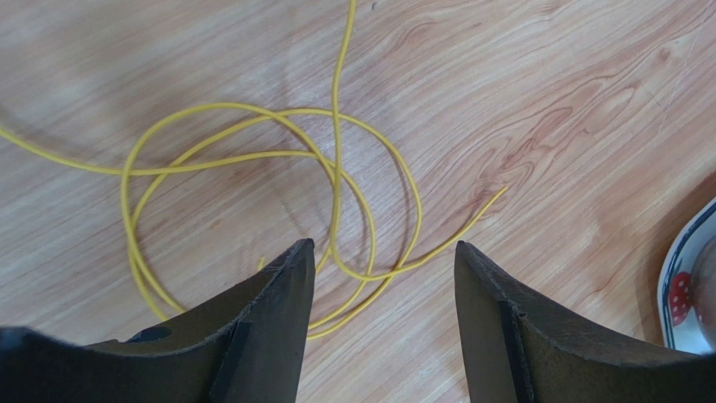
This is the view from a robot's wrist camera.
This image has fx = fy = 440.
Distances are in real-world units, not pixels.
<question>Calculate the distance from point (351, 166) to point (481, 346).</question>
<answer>0.10 m</answer>
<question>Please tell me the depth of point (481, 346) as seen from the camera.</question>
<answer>0.10 m</answer>
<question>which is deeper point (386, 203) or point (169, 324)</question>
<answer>point (386, 203)</answer>
